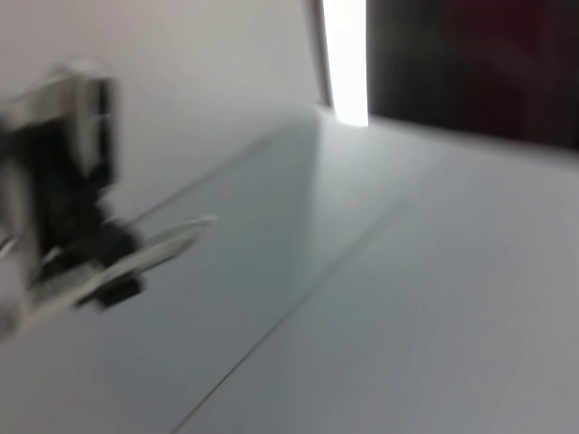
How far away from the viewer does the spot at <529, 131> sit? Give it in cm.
192.8 cm

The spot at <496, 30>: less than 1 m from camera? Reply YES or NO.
NO

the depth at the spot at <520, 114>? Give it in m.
1.909 m

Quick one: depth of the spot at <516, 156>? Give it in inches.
41.2 in

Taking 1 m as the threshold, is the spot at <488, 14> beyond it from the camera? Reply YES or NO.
YES

